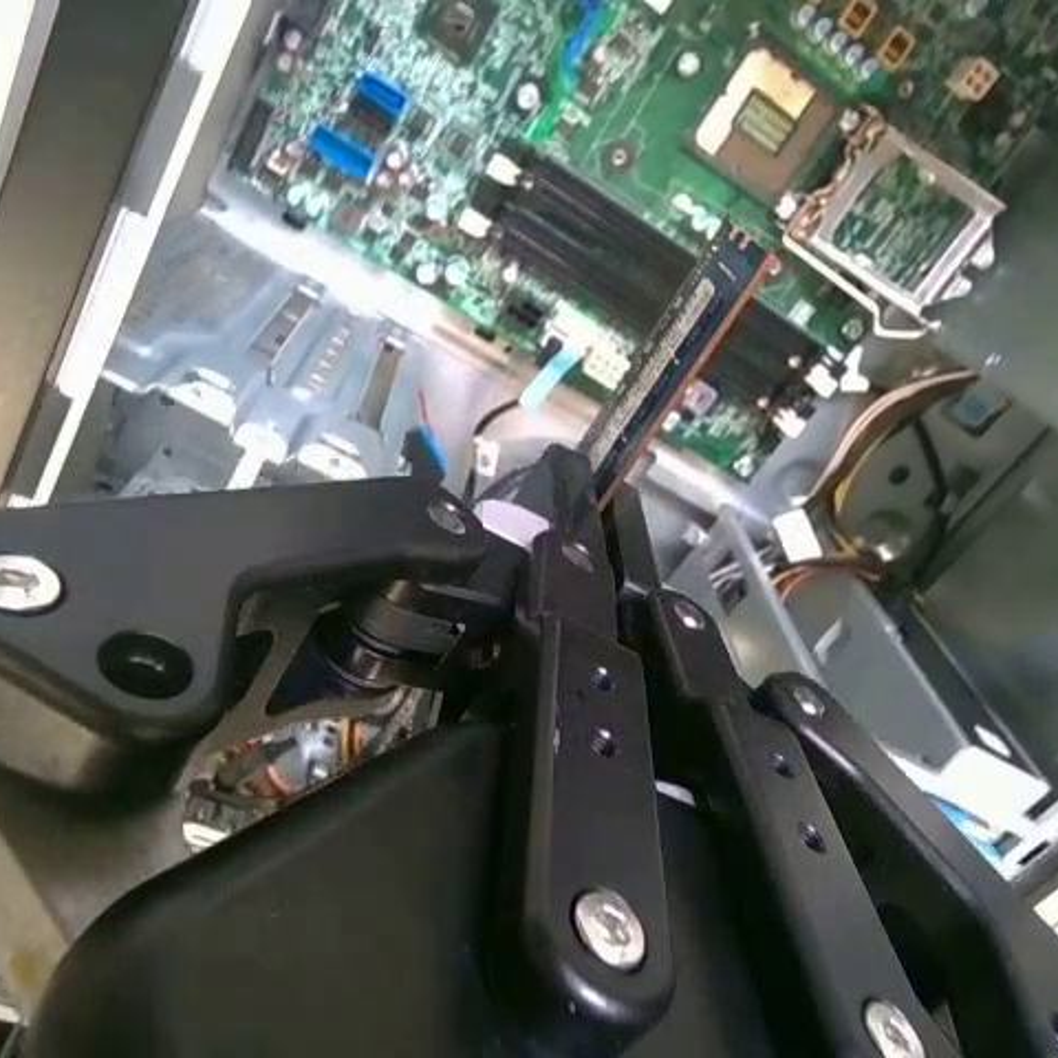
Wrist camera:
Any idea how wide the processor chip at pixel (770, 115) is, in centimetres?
It's about 4.1 cm across.
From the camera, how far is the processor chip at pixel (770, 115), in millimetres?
Roughly 316 mm from the viewpoint.
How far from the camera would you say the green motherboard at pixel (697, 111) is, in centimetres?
31.4 cm or so.
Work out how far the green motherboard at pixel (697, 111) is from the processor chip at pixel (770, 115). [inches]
They're about 1.1 in apart.
